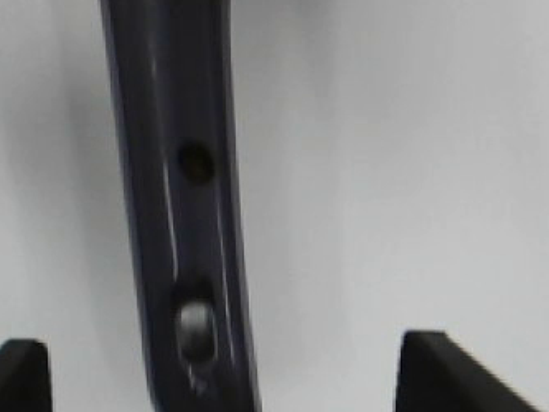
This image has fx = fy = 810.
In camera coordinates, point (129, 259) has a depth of 8.8 in.
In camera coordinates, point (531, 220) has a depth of 9.5 in.
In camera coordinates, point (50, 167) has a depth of 8.2 in.
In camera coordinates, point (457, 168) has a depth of 9.1 in.
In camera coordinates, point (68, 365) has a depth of 9.1 in.
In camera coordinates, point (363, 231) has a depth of 9.1 in.
